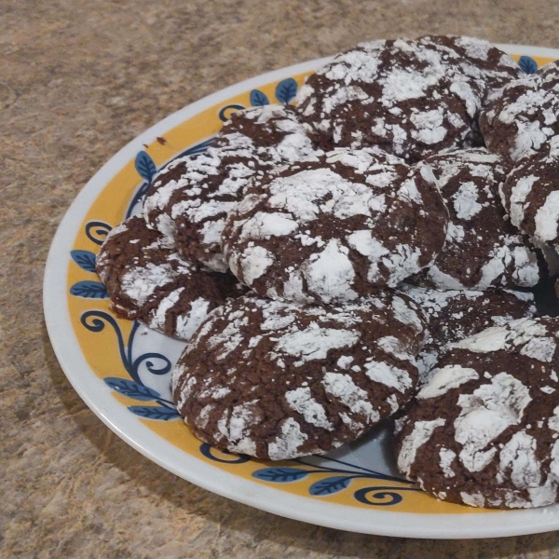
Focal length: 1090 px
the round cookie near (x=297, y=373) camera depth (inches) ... 11
